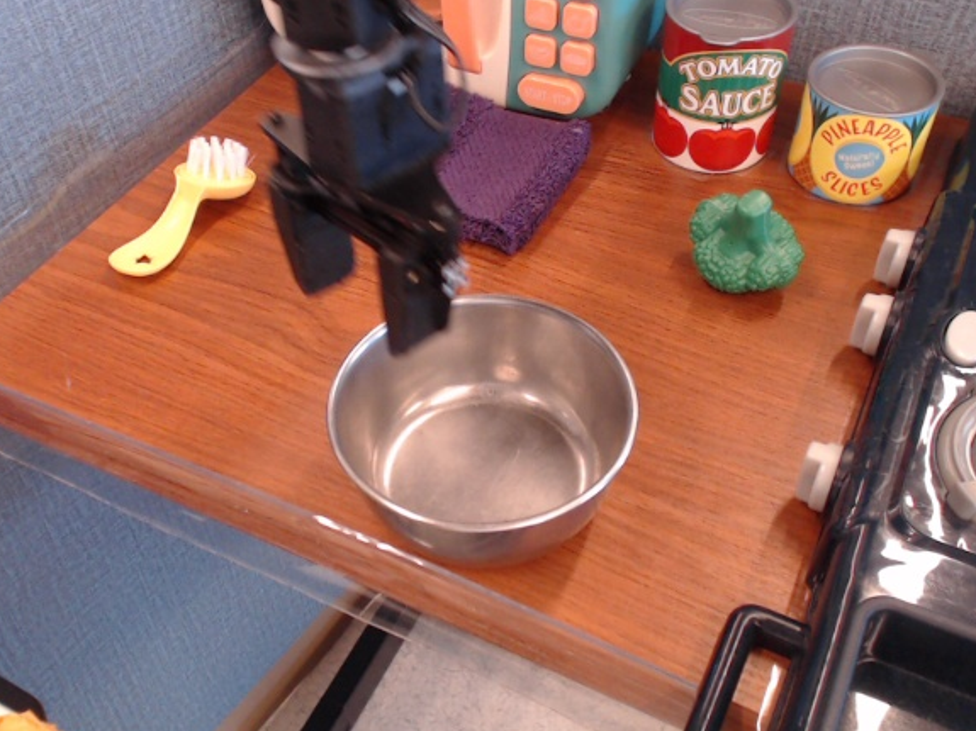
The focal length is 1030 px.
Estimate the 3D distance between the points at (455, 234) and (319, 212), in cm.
6.2
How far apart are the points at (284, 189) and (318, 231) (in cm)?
2.5
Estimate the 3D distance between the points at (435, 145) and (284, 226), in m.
0.07
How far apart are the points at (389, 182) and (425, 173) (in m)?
0.01
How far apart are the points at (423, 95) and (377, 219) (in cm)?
4.6
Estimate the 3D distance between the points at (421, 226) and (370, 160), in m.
0.03
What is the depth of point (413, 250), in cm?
34.0
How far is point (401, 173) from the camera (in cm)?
34.9
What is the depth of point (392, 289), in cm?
35.0
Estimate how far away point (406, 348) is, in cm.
36.9
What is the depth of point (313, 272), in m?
0.41
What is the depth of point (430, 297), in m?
0.37
